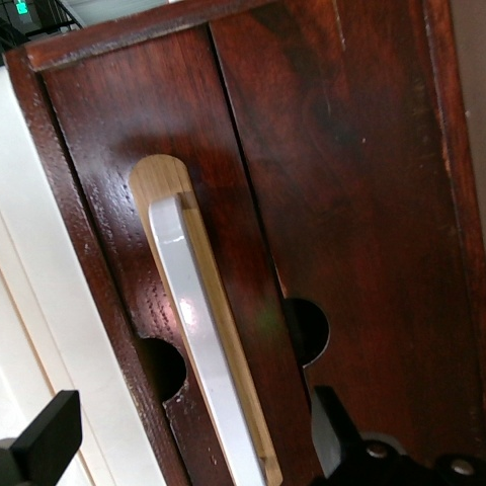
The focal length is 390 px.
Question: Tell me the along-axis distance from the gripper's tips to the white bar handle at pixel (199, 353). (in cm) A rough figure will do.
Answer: 2

